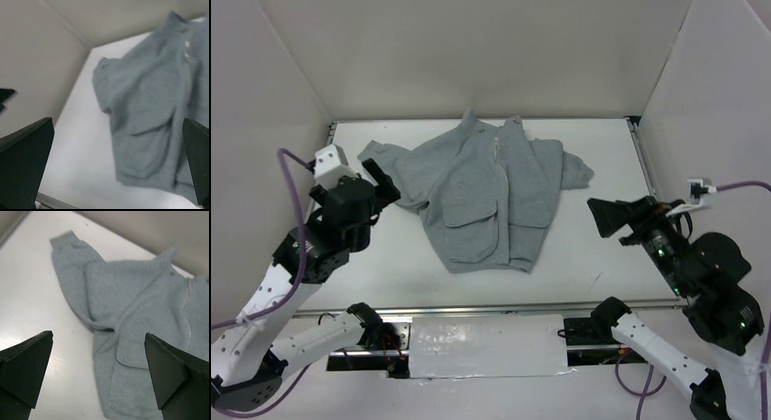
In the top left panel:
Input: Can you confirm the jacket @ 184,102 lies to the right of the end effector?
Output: Yes.
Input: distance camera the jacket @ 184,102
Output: ~56.8 centimetres.
